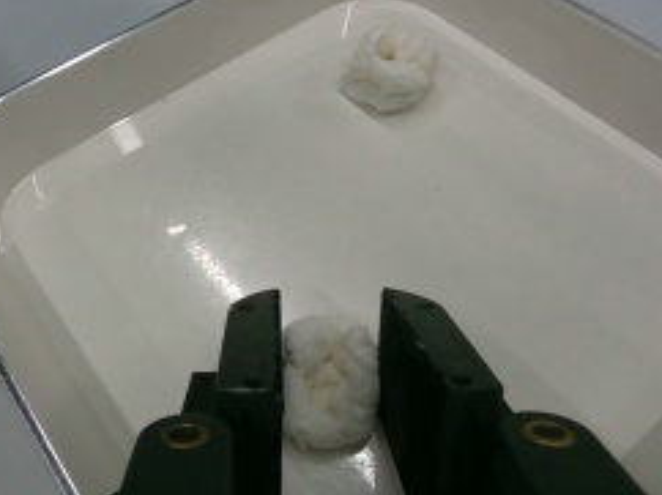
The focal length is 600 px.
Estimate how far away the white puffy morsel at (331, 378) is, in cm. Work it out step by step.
Actual size ~ 2.1 cm
Edge pixels: (329, 447), (333, 319)
Size in the image = sqrt((333 - 329)**2 + (447 - 319)**2) = 128 px
Depth = focal length * actual size / size in the image = 600 * 2.1 / 128 = 9.8 cm
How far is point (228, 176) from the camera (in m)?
0.14
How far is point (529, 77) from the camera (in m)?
0.15
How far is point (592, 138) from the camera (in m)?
0.14
